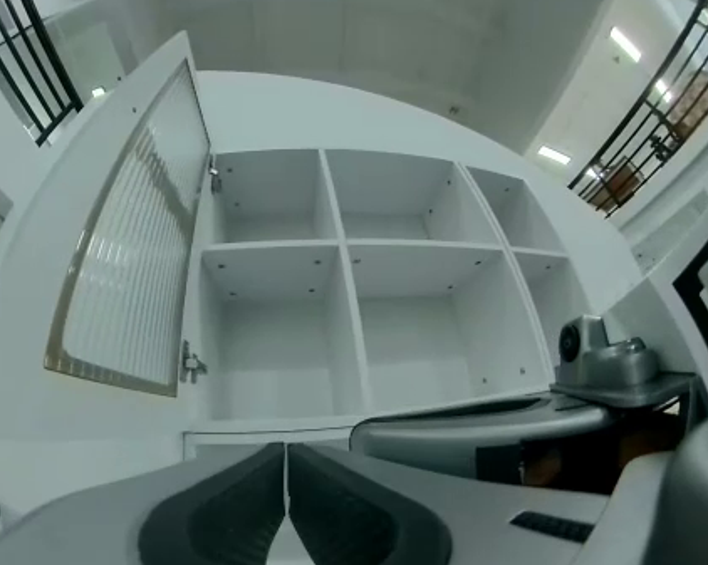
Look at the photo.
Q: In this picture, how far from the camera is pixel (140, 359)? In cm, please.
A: Close to 19 centimeters.
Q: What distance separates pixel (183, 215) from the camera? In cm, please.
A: Around 34 centimeters.
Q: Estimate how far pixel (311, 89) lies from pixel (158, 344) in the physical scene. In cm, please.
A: I'd say 174 centimeters.
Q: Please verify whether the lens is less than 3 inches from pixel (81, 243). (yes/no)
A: no
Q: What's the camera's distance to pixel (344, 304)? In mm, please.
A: 459 millimeters from the camera.
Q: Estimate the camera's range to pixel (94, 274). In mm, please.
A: 137 millimeters from the camera.
